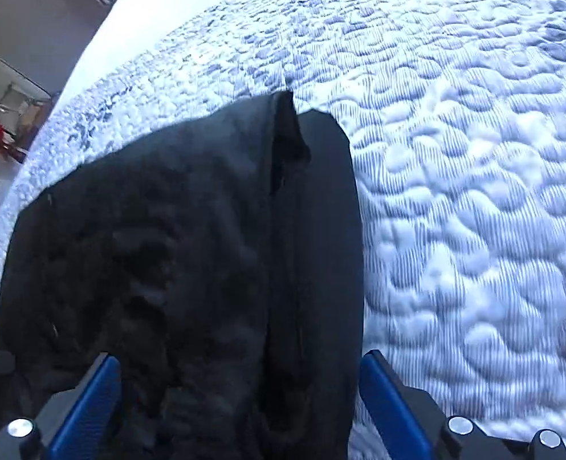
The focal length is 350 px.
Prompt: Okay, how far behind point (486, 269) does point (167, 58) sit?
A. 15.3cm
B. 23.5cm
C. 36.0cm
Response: C

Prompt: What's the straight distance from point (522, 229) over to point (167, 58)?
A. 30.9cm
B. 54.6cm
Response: B

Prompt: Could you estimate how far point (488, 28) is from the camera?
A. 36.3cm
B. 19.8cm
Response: B

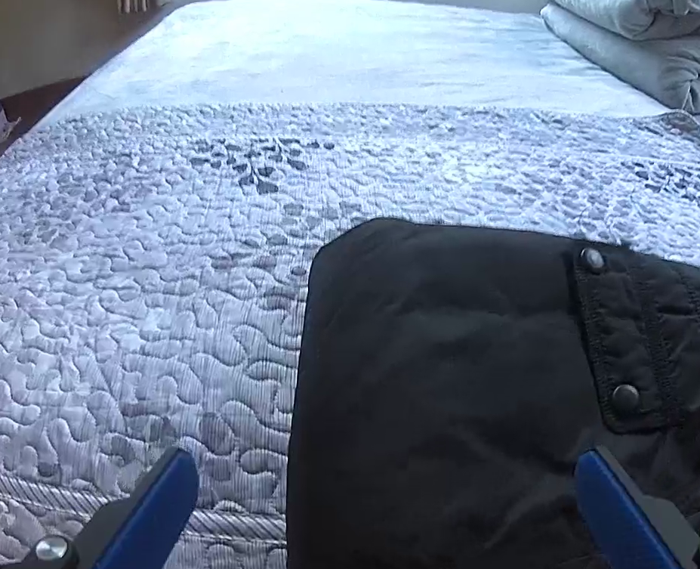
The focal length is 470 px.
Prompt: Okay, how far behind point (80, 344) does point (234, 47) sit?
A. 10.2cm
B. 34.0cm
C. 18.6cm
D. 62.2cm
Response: D

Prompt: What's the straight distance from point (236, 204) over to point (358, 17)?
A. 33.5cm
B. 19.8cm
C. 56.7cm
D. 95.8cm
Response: D

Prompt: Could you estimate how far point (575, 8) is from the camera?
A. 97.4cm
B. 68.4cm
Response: A

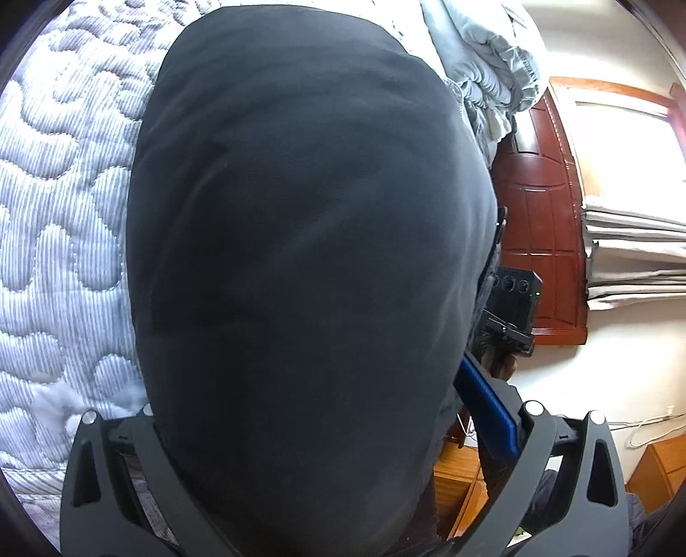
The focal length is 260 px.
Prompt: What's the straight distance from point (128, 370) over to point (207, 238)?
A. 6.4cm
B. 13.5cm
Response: A

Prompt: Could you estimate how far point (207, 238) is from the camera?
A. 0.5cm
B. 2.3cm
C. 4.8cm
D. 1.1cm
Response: C

